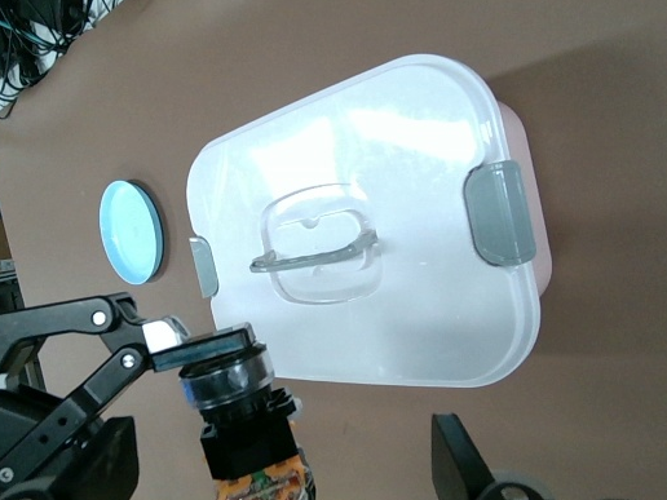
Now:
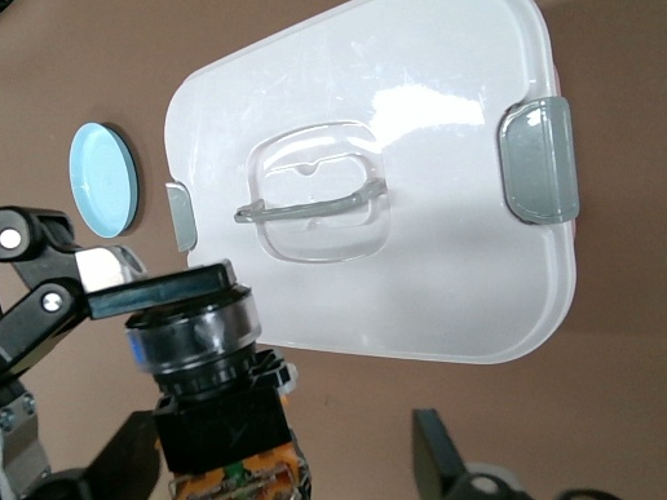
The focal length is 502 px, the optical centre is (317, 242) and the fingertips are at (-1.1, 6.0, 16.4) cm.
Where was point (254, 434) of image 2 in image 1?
[272, 450]
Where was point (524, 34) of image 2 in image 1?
[477, 110]
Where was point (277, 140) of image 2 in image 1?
[284, 199]
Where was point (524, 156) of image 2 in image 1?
[486, 210]
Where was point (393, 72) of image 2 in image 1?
[376, 142]
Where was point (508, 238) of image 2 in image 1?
[479, 278]
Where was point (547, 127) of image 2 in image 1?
[502, 186]
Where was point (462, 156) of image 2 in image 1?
[436, 211]
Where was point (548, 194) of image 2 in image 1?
[508, 241]
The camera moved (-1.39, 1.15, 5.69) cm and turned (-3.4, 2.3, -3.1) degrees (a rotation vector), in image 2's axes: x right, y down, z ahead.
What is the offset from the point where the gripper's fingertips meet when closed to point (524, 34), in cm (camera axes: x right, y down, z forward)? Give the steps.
In image 1: (477, 110)
Lens distortion: small
With the camera's turn undone = (477, 110) rotated by (3.4, -2.3, 3.1) degrees = (465, 88)
Parallax in x = 465 - 524 = -59 px
Pixels from centre = 465 - 317 = 148 px
Depth = (focal length * move right - pixels from centre * move ahead) / parallax = (502 * (-1.39) - 148 * 5.69) / (-59) = (-697.78 - 842.12) / (-59) = -1539.9 / (-59) = 26.1 cm
Right of the camera ~ 10.9 cm
Down from the camera ~ -10.9 cm
From the fingertips = (right, down, depth) - fingertips = (10.9, -10.9, 26.1) - (-1.1, 6.0, 16.4) = (12.0, -16.9, 9.7) cm
Between the fingers? no
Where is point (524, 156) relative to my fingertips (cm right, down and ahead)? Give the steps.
In image 1: (486, 210)
Lens distortion: small
With the camera's turn undone = (486, 210) rotated by (3.4, -2.3, 3.1) degrees = (467, 189)
Parallax in x = 467 - 524 = -57 px
Pixels from centre = 467 - 317 = 150 px
Depth = (focal length * move right - pixels from centre * move ahead) / parallax = (502 * (-1.39) - 150 * 5.69) / (-57) = (-697.78 - 853.5) / (-57) = -1551.28 / (-57) = 27.2 cm
Right of the camera = (x - centre x) * depth / focal length = (524 - 317) * 27.2 / 502 = 11.2 cm
Down from the camera = (y - centre y) * depth / focal length = (156 - 242) * 27.2 / 502 = -4.7 cm
From the fingertips = (right, down, depth) - fingertips = (11.2, -4.7, 27.2) - (-1.1, 6.0, 16.4) = (12.3, -10.7, 10.8) cm
Between the fingers? no
